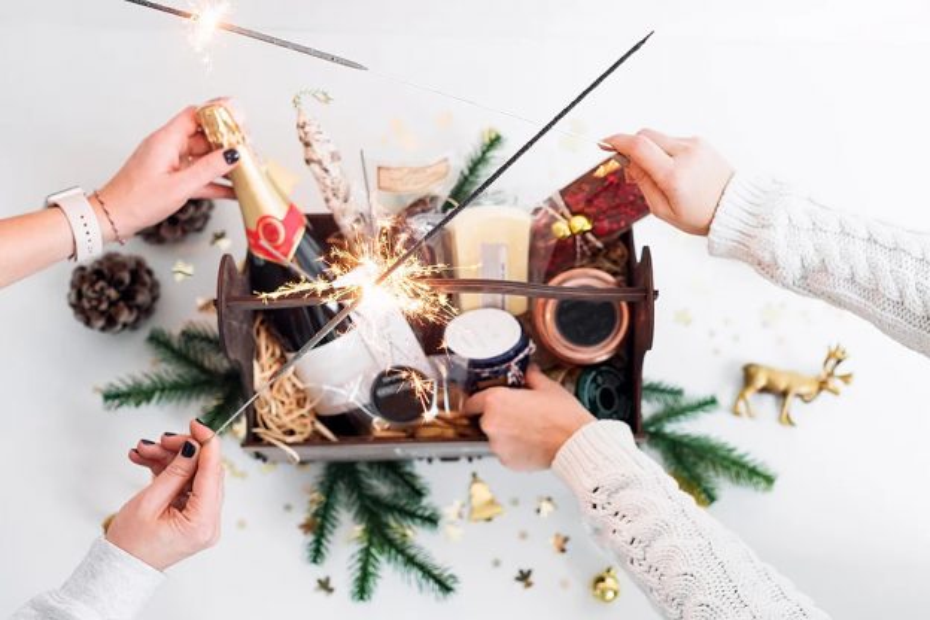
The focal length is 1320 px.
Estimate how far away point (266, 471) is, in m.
1.235
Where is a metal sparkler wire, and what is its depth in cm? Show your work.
Pixel: (432, 233)
Edge pixels: (218, 429), (652, 32)
Size in the image = sqrt((652 - 218)^2 + (429 - 32)^2) = 588 px
Physical size: about 42.2 cm
Distance = focal length * physical size / size in the image = 1320 * 42.2 / 588 = 94.7 cm
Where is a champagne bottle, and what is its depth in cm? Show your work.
Pixel: (286, 264)
Edge pixels: (218, 103), (355, 431)
Size in the image = sqrt((355 - 218)^2 + (431 - 103)^2) = 355 px
Physical size: about 30.2 cm
Distance = focal length * physical size / size in the image = 1320 * 30.2 / 355 = 112.3 cm
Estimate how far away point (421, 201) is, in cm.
115.1
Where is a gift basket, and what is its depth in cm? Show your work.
Pixel: (429, 310)
Edge pixels: (219, 328), (653, 292)
Size in the image = sqrt((653 - 219)^2 + (328 - 292)^2) = 435 px
Physical size: about 37.2 cm
Distance = focal length * physical size / size in the image = 1320 * 37.2 / 435 = 112.9 cm
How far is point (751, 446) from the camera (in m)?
1.239
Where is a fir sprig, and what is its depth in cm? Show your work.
Pixel: (379, 523)
Edge pixels: (328, 464), (441, 596)
Size in the image = sqrt((441 - 328)^2 + (596 - 464)^2) = 174 px
Physical size: about 16.1 cm
Distance = focal length * physical size / size in the image = 1320 * 16.1 / 174 = 122.1 cm
